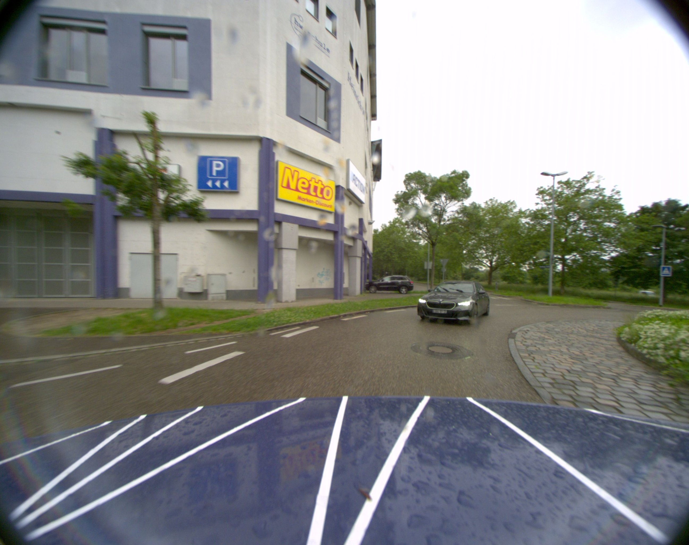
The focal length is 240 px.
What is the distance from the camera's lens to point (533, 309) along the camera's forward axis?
13630mm

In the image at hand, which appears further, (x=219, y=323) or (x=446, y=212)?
(x=446, y=212)

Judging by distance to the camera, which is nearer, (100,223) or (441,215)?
(100,223)

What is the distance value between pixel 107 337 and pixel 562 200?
3275cm

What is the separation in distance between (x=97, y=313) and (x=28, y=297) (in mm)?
8338

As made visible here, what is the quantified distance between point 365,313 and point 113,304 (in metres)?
10.8

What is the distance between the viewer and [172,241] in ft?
37.3

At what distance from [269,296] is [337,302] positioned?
426 cm

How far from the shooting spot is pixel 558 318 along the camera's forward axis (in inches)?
412

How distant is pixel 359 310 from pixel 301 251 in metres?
6.60

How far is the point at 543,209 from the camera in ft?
81.1

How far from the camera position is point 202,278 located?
452 inches

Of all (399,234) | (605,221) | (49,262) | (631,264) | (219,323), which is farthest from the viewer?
(399,234)

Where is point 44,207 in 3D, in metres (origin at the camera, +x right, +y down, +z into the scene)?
(-14.34, -3.22, 11.52)

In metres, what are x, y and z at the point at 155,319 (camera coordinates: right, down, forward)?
(-5.64, 1.31, 7.18)

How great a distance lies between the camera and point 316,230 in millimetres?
13618

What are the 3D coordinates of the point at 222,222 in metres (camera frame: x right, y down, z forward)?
(-5.85, -2.47, 11.45)

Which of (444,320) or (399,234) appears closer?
(444,320)

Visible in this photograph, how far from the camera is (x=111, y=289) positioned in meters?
11.0

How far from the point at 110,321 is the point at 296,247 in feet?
24.7

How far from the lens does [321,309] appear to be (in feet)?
34.2

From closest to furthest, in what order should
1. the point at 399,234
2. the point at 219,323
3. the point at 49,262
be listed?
the point at 219,323, the point at 49,262, the point at 399,234

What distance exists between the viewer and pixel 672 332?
4.80 m
